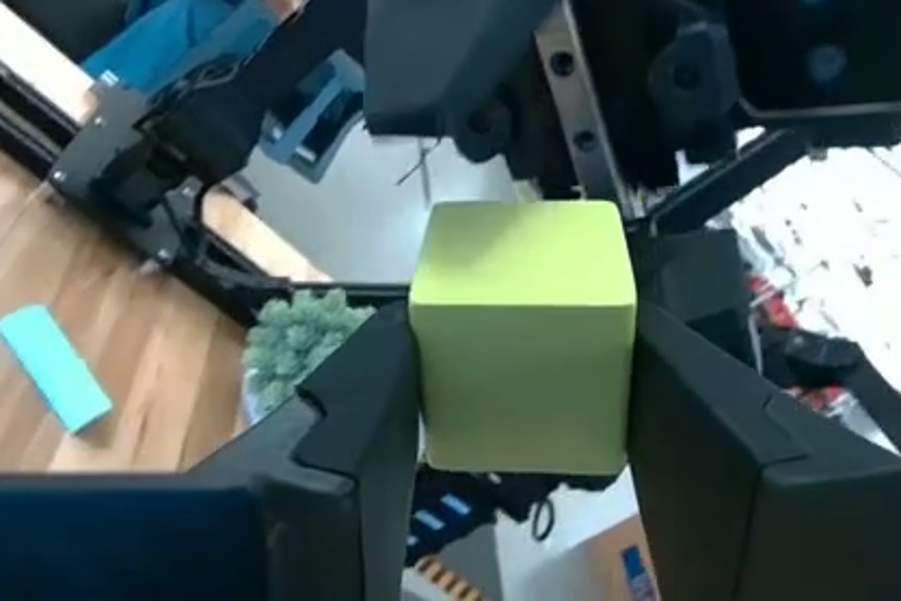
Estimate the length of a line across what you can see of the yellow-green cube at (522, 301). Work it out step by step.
Physical size ~ 4.2 cm
Edge pixels: (522, 202), (522, 472)
Size in the image = 472 - 202 = 270 px
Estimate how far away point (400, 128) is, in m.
0.11
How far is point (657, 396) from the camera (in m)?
0.08
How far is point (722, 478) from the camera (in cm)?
6.9
